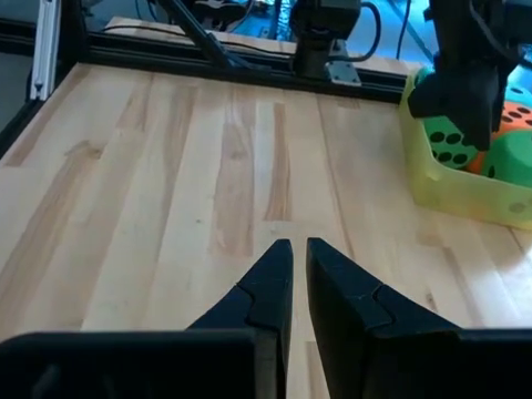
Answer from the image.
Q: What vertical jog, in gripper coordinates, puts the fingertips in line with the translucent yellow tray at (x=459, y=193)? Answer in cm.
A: 8.3 down
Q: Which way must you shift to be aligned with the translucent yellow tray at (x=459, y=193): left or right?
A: right
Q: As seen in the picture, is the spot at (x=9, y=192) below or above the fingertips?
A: above
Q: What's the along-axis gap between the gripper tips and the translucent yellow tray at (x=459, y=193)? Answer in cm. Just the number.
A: 29.0
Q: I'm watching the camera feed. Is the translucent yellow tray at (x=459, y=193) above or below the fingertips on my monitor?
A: above
